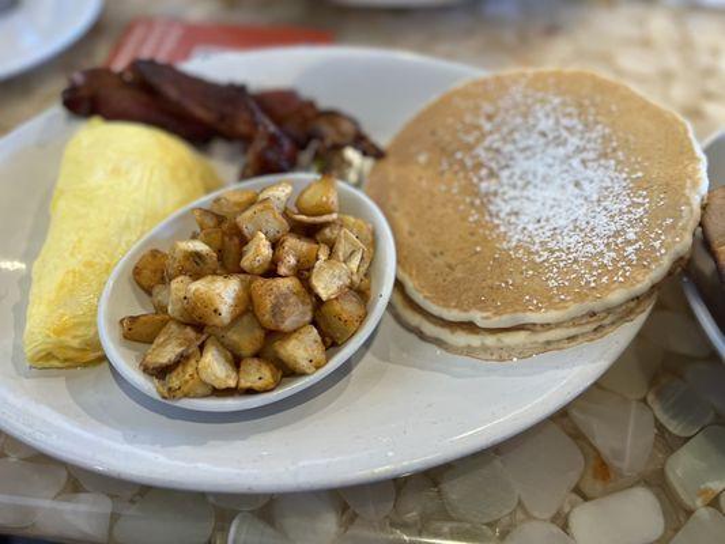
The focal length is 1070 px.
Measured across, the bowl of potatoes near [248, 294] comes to 90 millimeters.
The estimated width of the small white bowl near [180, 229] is 95 millimeters.
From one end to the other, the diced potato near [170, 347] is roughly 27 millimeters.
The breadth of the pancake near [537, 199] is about 147 millimeters.
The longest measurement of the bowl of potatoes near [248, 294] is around 130 millimeters.
